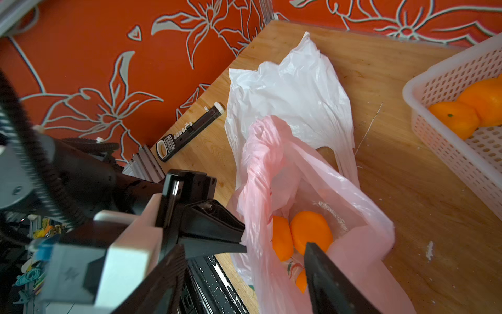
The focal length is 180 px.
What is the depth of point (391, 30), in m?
0.50
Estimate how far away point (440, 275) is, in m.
0.27
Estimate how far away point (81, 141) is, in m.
0.19
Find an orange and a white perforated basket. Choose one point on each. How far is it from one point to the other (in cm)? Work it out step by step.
Orange: pixel (311, 229), depth ~ 31.6 cm
White perforated basket: pixel (447, 80), depth ~ 31.2 cm
Gap in the image plane ~ 34.6 cm
Depth gap = 31.6 - 31.2 = 0.4 cm
Straight-line distance = sqrt(gap in the image plane**2 + depth gap**2) = sqrt(34.6**2 + 0.4**2) = 34.6 cm
